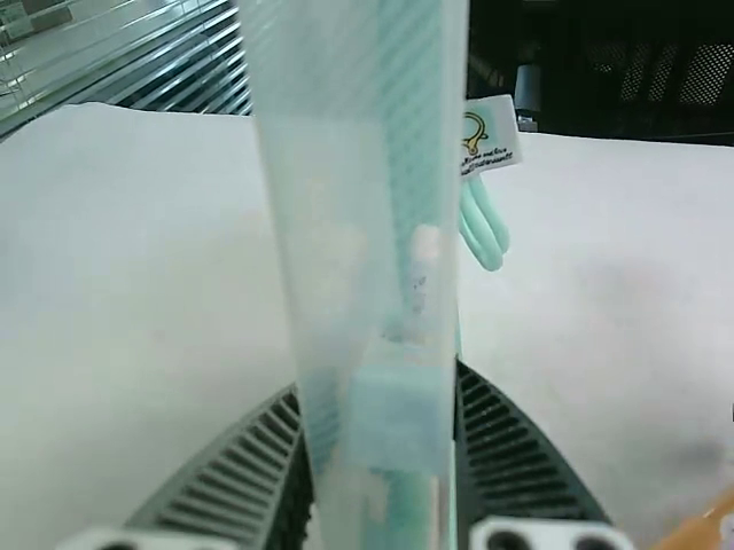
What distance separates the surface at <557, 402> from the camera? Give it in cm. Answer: approx. 24.2 cm
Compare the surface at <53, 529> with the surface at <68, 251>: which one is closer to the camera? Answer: the surface at <53, 529>
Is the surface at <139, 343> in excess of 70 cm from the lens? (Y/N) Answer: N
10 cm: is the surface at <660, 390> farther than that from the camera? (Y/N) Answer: Y
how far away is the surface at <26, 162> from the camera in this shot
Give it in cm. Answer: approx. 51.6 cm
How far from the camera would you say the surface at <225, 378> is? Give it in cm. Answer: approx. 27.3 cm
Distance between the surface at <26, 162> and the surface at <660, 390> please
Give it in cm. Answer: approx. 57.4 cm
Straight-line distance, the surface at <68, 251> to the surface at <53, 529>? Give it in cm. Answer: approx. 22.6 cm
